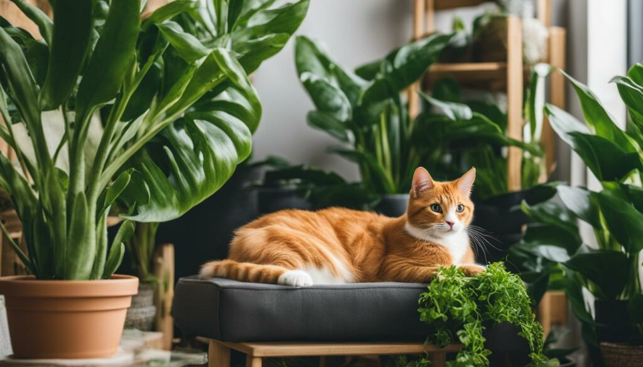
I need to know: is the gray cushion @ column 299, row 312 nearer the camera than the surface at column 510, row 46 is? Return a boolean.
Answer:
True
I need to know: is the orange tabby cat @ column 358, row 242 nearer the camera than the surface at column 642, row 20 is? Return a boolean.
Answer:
True
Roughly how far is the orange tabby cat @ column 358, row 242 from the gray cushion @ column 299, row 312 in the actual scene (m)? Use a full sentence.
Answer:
The segment joining the orange tabby cat @ column 358, row 242 and the gray cushion @ column 299, row 312 has a length of 0.233 meters.
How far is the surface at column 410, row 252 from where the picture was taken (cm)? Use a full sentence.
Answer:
The surface at column 410, row 252 lies at roughly 175.4 centimeters from the camera.
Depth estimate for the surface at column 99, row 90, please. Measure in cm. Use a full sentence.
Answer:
Relative to the camera, the surface at column 99, row 90 sits at a depth of 150.1 centimeters.
